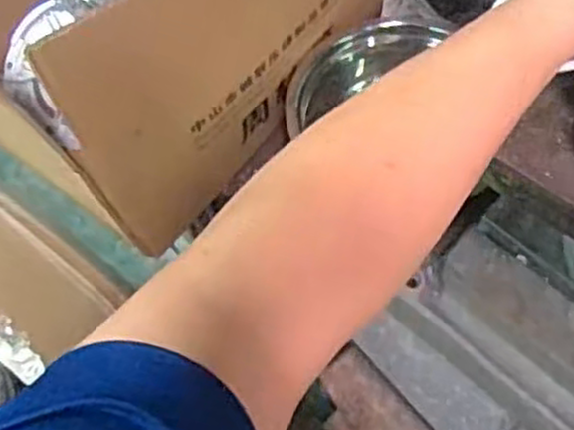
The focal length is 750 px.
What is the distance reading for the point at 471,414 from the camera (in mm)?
666

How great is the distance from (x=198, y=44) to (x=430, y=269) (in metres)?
0.289

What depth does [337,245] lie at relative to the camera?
0.315m

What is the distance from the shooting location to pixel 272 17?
663 millimetres

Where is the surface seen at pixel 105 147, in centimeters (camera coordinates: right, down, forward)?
(-14.8, -5.6, 62.7)

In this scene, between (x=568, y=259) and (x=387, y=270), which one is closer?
(x=387, y=270)

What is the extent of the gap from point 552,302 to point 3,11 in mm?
603

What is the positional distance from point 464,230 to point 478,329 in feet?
0.294

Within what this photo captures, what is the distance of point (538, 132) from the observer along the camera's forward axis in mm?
436

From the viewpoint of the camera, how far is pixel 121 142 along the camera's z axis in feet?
2.087

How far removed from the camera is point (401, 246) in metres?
0.338

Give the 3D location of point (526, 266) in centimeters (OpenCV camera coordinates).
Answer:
(21.1, 4.5, 65.4)

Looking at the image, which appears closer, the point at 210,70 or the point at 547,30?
the point at 547,30

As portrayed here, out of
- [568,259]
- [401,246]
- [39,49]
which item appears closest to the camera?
[401,246]

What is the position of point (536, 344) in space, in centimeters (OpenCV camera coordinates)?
(20.4, 10.5, 61.2)

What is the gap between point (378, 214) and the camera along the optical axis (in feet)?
1.064

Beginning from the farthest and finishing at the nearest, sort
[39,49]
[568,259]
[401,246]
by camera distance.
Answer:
1. [568,259]
2. [39,49]
3. [401,246]

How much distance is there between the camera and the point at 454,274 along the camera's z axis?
2.130 ft

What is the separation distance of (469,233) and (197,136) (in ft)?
0.861

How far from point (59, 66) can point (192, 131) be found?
17.6cm

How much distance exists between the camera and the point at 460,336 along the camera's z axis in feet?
2.152

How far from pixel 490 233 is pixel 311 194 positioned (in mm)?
393
